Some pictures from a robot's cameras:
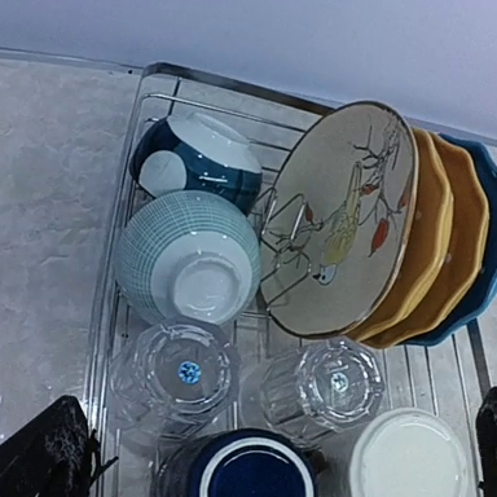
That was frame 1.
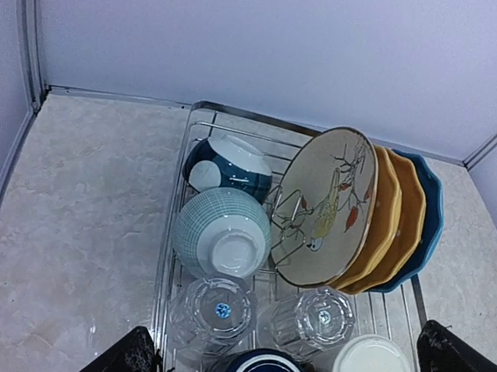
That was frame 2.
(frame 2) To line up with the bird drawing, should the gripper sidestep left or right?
Right.
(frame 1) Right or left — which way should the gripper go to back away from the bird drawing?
Left.
